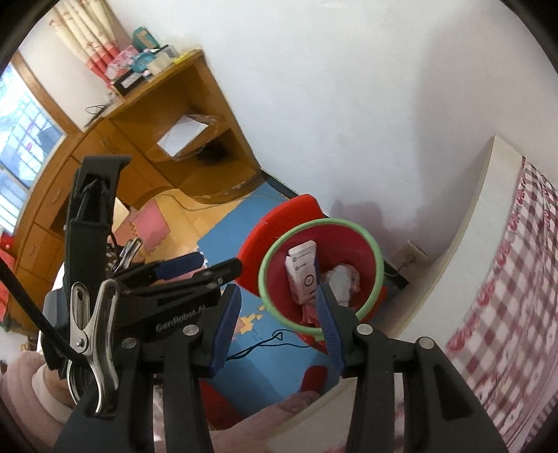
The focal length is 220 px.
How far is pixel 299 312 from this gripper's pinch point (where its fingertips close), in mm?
451

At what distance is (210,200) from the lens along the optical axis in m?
1.204

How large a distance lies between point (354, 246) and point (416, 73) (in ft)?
1.295

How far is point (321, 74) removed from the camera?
0.319m

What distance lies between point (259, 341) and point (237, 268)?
79.1 cm

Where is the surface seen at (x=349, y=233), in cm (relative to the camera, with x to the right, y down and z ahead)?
(15.5, 0.0, 46.2)

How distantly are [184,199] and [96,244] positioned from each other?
4.609 ft

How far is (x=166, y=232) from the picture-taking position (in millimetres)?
1274

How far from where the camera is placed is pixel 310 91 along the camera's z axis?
1.254 ft

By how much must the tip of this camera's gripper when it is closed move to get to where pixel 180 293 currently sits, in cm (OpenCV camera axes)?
(-6.1, -0.1, -1.3)

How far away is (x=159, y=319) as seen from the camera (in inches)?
3.68

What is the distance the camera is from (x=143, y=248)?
1280 millimetres

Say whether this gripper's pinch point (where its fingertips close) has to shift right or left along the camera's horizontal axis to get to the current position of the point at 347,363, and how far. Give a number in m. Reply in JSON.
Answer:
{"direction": "right", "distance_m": 0.023}

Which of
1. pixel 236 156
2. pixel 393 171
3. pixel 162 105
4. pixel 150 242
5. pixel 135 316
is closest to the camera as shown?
pixel 135 316

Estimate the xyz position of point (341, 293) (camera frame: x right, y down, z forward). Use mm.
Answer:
(163, 156, 532)

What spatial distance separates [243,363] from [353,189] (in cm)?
83.2

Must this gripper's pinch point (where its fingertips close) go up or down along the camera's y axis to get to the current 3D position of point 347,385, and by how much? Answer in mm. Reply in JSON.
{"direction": "down", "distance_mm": 58}

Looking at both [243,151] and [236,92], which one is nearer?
[236,92]

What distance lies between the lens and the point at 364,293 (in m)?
0.539

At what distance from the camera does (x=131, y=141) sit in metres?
0.849

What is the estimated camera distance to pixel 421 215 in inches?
15.98

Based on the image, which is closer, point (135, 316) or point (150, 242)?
point (135, 316)

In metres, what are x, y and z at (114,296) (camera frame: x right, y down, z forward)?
(-0.085, 0.032, 0.083)

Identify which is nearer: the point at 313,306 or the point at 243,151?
the point at 313,306

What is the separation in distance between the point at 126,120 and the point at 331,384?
1.514 metres

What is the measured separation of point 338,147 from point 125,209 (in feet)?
5.812

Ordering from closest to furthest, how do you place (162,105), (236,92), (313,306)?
(313,306) < (236,92) < (162,105)
